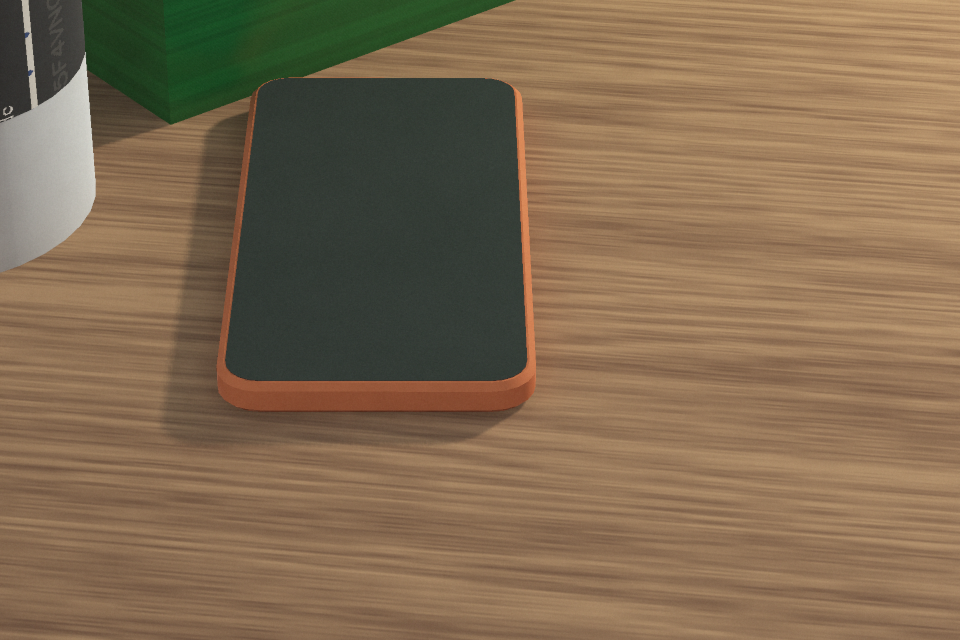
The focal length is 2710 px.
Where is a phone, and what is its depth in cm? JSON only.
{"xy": [380, 249], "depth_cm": 65.1}
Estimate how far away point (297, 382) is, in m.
0.603
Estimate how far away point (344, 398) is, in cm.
60.3
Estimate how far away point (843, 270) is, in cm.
66.0
